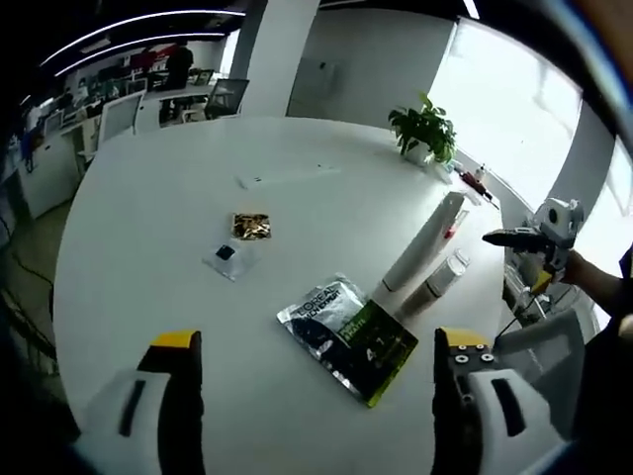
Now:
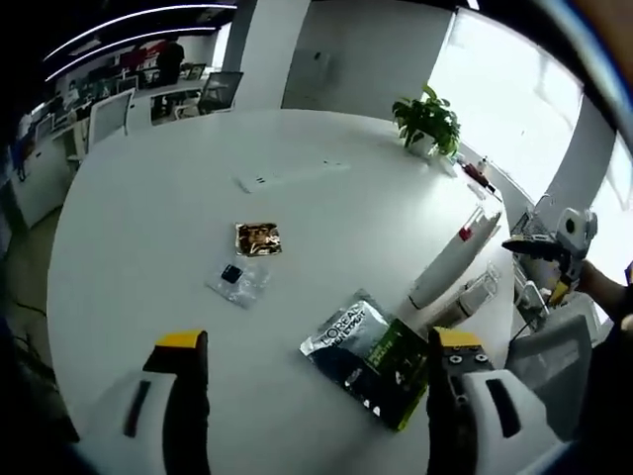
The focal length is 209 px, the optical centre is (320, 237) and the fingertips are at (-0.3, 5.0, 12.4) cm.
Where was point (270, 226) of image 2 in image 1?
[262, 217]
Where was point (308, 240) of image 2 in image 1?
[296, 230]
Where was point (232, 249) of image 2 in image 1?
[228, 233]
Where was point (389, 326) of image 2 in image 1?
[363, 305]
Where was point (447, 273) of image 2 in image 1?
[418, 258]
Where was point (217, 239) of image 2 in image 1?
[214, 225]
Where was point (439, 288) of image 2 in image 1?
[410, 271]
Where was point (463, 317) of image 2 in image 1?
[432, 298]
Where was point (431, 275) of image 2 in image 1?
[403, 260]
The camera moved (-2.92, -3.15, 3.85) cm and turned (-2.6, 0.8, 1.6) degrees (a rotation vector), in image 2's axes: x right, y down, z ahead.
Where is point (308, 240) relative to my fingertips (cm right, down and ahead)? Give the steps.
Same point in image 1: (296, 230)
Lens distortion: small
Without the rotation = (296, 230) rotated by (2.6, -0.8, -1.6) degrees = (293, 221)
Disparity in y = 221 - 240 = -19 px
Pixels from centre = 221 - 237 = -16 px
Depth = (focal length * move down - pixels from centre * move ahead) / disparity = (209 * (-3.15) - (-16) * 3.85) / (-19) = (-658.35 - (-61.6)) / (-19) = -596.75 / (-19) = 31.4 cm
Right of the camera = (x - centre x) * depth / focal length = (308 - 320) * 31.4 / 209 = -1.8 cm
Down from the camera = (y - centre y) * depth / focal length = (240 - 237) * 31.4 / 209 = 0.5 cm
Offset = (right, down, depth) - fingertips = (-1.8, 0.5, 31.4) - (-0.3, 5.0, 12.4) = (-1.5, -4.5, 19.0) cm
Would the fingertips close on that exact spot? no
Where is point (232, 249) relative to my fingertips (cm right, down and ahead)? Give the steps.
Same point in image 1: (228, 233)
Lens distortion: small
Without the rotation = (228, 233) rotated by (2.6, -0.8, -1.6) degrees = (224, 226)
Disparity in y = 226 - 249 = -23 px
Pixels from centre = 226 - 237 = -11 px
Depth = (focal length * move down - pixels from centre * move ahead) / disparity = (209 * (-3.15) - (-11) * 3.85) / (-23) = (-658.35 - (-42.35)) / (-23) = -616 / (-23) = 26.8 cm
Right of the camera: about -12.0 cm
Down from the camera: about 1.6 cm
Offset = (right, down, depth) - fingertips = (-12.0, 1.6, 26.8) - (-0.3, 5.0, 12.4) = (-11.7, -3.4, 14.4) cm
Would the fingertips close on that exact spot? no
